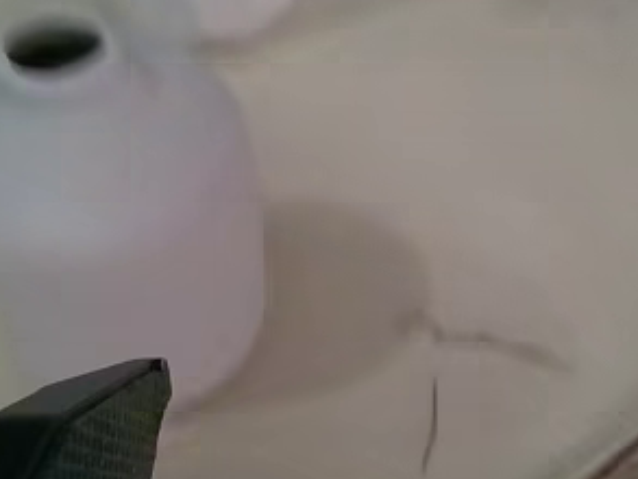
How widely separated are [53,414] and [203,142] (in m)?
0.118

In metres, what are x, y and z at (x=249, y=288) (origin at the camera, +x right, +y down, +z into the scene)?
(-0.017, 0.013, 0.220)

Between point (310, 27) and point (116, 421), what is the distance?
0.892ft

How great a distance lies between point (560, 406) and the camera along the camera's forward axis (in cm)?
23.4

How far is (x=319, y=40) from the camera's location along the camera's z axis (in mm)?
334

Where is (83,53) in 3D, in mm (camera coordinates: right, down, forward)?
(-48, -38, 184)

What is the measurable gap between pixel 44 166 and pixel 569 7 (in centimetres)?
24.3

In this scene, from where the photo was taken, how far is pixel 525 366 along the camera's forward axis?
0.243 metres

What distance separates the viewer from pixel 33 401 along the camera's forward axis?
8.3 cm

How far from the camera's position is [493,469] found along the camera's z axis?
0.224 metres

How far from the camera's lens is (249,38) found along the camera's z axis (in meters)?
0.332

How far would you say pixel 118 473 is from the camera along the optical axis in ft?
0.287

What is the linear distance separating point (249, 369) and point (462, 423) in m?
0.062

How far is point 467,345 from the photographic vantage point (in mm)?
248

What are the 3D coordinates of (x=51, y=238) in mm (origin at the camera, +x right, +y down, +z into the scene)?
(-54, 0, 178)

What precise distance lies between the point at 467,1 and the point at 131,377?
28.9cm

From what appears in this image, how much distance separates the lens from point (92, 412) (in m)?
0.081
